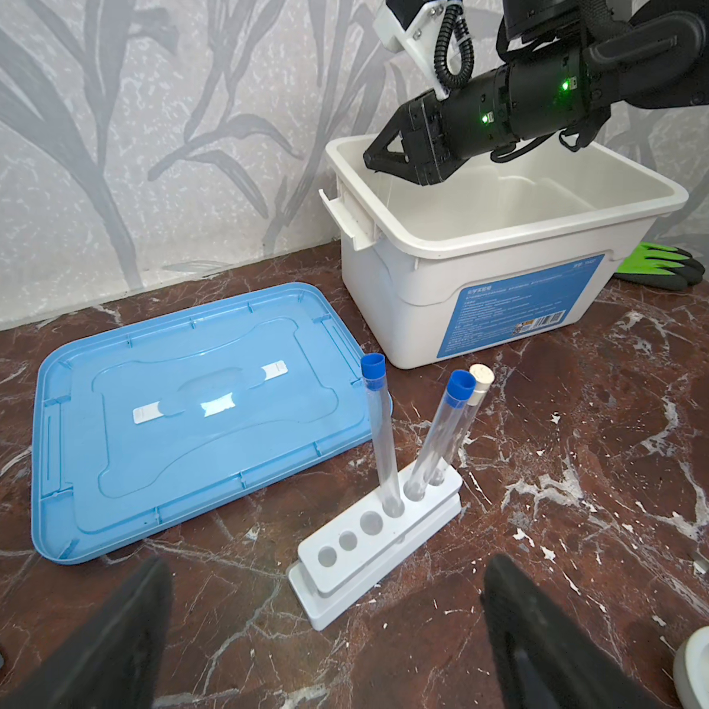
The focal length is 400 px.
Operator: Along the camera's left-right direction, which way would the white cap at (481, 373) have to move to get closer to the tube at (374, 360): left or right?
Robot: left
Operator: Pushed sideways the short way to the frame's border, which border does the white cap at (481, 373) hit, left or right?
Robot: right
Operator: Say the white bin at (481, 259) is blown leftward. Does it drift toward the edge or the middle of the image?
Robot: the middle
